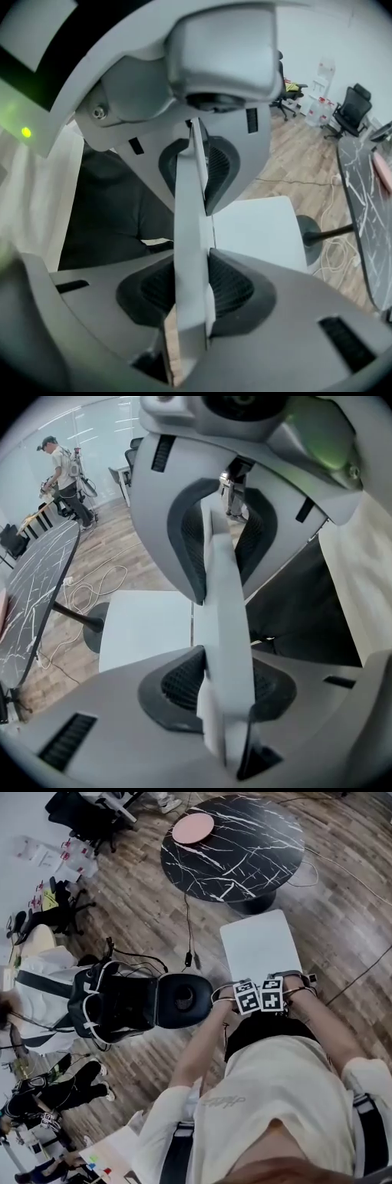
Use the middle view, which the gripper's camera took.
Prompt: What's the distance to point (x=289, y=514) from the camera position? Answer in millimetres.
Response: 71

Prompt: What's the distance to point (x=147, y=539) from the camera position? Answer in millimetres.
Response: 95

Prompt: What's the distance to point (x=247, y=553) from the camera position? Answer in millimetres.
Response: 86

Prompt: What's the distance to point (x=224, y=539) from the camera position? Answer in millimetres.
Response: 85

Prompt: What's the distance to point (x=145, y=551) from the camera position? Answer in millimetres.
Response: 1213

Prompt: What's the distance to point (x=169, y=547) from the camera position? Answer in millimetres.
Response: 91

